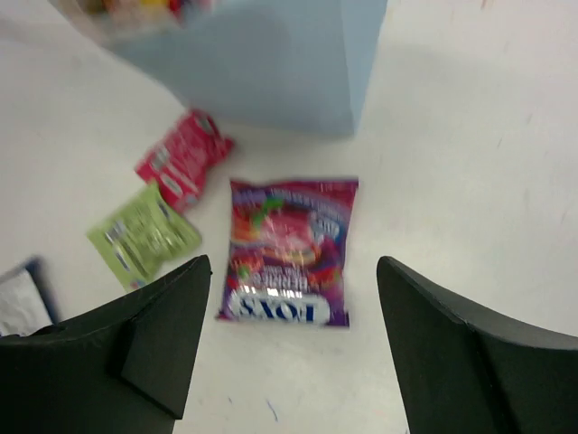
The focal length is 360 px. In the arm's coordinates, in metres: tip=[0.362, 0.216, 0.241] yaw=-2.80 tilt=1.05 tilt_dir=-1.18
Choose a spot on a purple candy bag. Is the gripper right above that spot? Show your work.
Purple candy bag: at (289, 249)
Where the gripper would land: (313, 275)
Offset right in the image ~ -0.023 m
Offset up in the image ~ 0.025 m
Image right, in the arm's axes = (cos(yaw), sin(yaw)) = (cos(-2.80), sin(-2.80)) = (-0.942, -0.335)
Image up, in the arm's axes = (-sin(yaw), cos(yaw)) = (0.335, -0.942)
Move = offset right * image right + offset up * image up = -0.023 * (-0.942, -0.335) + 0.025 * (0.335, -0.942) = (0.030, -0.016) m
Goal = tip + move = (0.362, 0.216) + (0.030, -0.016) = (0.392, 0.200) m
Length of the move = sqrt(0.030**2 + (-0.016)**2) = 0.034 m
Lined up (within 0.02 m)? 0.034 >= 0.02, so no
